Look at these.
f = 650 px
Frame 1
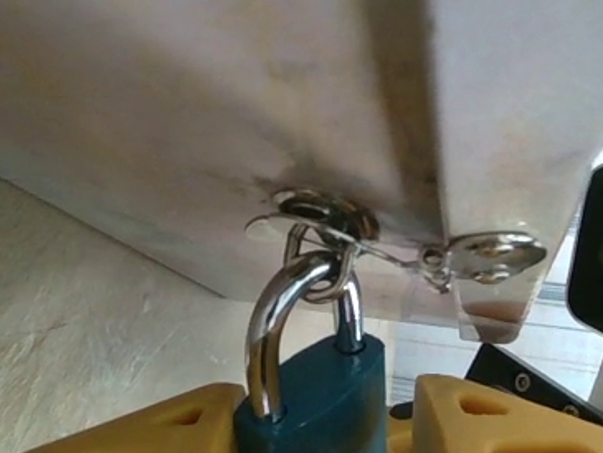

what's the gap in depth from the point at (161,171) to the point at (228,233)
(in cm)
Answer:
2.8 centimetres
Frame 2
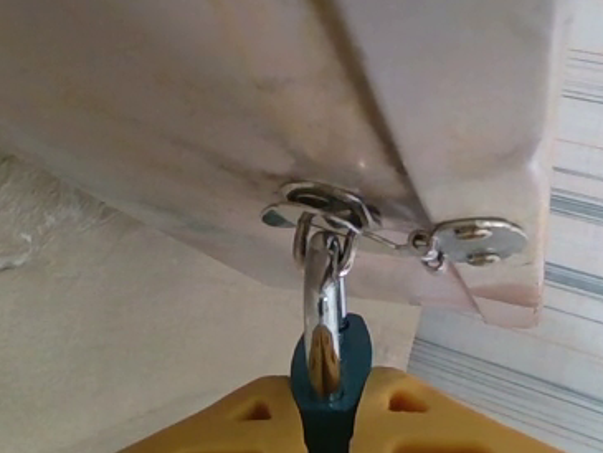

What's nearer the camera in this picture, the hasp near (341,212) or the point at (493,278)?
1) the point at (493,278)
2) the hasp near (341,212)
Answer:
2)
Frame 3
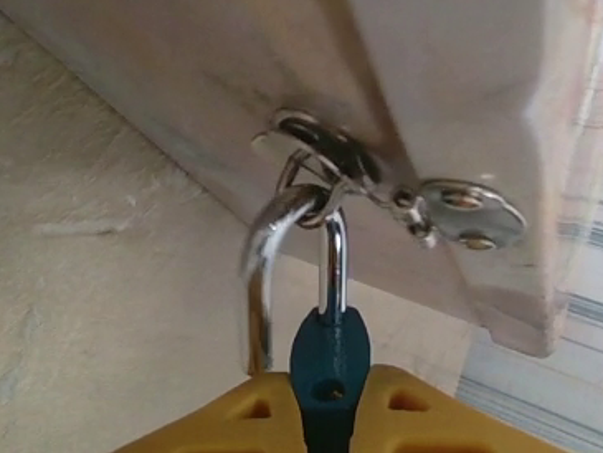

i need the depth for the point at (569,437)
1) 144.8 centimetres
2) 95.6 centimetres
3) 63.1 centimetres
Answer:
3)
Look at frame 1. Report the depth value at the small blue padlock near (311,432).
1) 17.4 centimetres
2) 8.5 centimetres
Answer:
2)
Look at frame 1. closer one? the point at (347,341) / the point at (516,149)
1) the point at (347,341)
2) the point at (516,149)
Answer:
2)
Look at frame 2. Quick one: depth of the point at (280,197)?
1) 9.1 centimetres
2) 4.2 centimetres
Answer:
1)
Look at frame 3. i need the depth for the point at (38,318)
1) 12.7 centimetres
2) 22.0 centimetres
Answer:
1)
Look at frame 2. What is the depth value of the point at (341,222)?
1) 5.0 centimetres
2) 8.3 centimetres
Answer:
2)
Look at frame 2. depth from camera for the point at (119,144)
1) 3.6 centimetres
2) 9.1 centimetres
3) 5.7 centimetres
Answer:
2)
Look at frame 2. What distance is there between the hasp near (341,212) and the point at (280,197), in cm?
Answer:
1.2 centimetres
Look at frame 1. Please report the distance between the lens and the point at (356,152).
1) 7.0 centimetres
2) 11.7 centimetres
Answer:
1)
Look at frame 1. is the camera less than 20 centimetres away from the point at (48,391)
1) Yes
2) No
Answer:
1)
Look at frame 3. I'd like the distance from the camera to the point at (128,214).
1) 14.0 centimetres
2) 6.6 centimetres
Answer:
1)
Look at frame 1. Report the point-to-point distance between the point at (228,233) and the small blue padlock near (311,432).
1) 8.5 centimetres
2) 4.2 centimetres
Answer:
2)
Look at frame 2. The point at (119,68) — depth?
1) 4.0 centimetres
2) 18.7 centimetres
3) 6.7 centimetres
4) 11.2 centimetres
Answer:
3)
